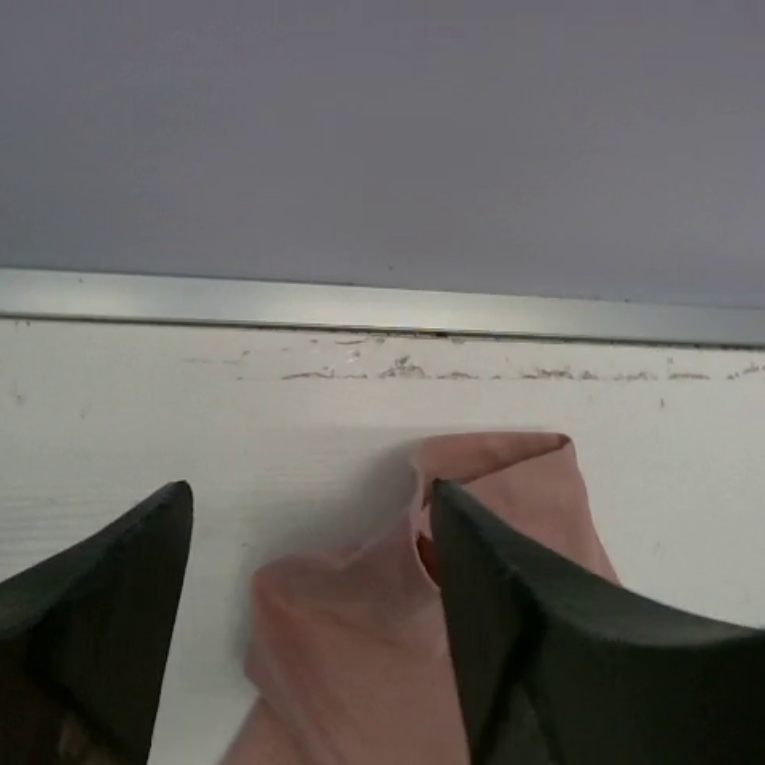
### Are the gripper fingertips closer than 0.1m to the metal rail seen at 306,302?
nope

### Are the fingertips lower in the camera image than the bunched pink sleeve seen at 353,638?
nope

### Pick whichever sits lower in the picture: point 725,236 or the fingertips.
the fingertips

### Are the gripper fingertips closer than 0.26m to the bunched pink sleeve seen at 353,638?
yep

